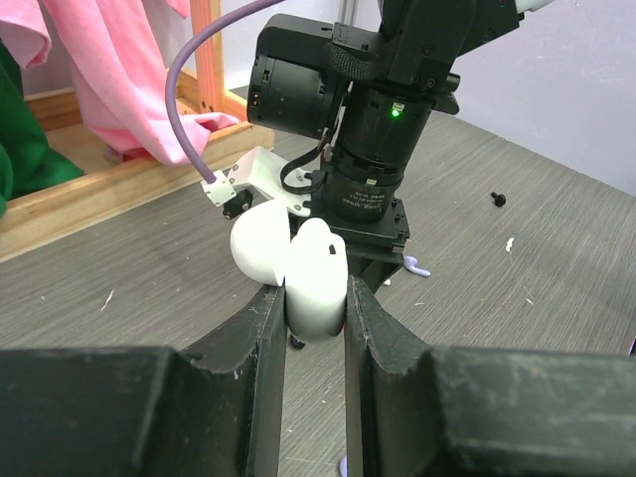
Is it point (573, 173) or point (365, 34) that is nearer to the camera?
point (365, 34)

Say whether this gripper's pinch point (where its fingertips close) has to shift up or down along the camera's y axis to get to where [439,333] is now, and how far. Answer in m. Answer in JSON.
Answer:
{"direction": "down", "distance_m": 0.071}

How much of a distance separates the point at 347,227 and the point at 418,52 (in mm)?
134

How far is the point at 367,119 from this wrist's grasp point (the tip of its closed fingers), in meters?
0.141

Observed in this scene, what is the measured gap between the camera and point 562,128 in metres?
0.673

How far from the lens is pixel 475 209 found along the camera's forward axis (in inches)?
20.71

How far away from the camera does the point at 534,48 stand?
65.1 centimetres

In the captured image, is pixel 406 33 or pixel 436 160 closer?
pixel 406 33

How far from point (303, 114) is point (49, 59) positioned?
0.479 m

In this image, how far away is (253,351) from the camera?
7.8 centimetres

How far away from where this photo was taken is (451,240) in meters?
0.470

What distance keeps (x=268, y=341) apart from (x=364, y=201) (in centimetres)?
21.2

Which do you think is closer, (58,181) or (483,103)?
(58,181)

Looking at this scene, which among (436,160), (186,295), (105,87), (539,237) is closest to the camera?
(105,87)

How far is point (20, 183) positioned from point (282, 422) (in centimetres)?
37.8

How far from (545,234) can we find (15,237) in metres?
0.598

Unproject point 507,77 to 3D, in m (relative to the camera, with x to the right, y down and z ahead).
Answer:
(0.342, -0.297, 0.699)

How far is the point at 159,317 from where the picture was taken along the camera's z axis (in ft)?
1.131

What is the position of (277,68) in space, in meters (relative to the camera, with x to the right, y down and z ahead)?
(-0.025, -0.105, 0.235)

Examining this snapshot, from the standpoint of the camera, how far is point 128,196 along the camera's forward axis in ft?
1.426

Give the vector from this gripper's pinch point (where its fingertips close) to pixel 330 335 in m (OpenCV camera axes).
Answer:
(0.006, 0.014, -0.022)

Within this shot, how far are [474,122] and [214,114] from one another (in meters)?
0.528

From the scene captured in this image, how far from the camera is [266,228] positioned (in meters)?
0.127

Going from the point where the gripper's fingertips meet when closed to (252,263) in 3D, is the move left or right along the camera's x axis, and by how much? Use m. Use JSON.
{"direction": "left", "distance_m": 0.018}

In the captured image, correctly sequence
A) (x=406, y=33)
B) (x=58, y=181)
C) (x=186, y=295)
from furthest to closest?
1. (x=58, y=181)
2. (x=186, y=295)
3. (x=406, y=33)

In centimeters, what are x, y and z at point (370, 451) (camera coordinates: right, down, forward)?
(1.0, 3.9, 7.2)

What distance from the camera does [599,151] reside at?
0.651 metres
